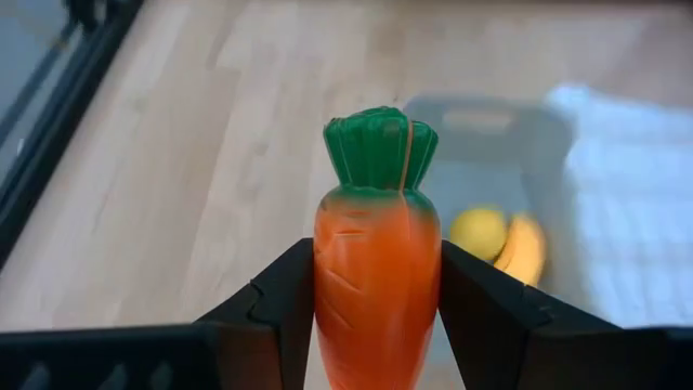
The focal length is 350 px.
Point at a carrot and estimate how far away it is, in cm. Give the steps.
Location: (376, 249)
Opposite edges: (314, 248), (440, 248)
Apparent size = 440 - 314 = 126 px
Physical size ≈ 3.4 cm
Distance from the camera = focal length * physical size / apparent size = 350 * 3.4 / 126 = 9.4 cm
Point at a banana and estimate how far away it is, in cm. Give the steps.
Location: (521, 260)
Opposite edges: (506, 241), (543, 256)
Apparent size = sqrt((543 - 506)^2 + (256 - 241)^2) = 40 px
Physical size ≈ 3.1 cm
Distance from the camera = focal length * physical size / apparent size = 350 * 3.1 / 40 = 27.1 cm
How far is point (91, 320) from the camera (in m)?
0.281
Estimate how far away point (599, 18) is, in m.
0.443
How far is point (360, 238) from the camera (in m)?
0.088
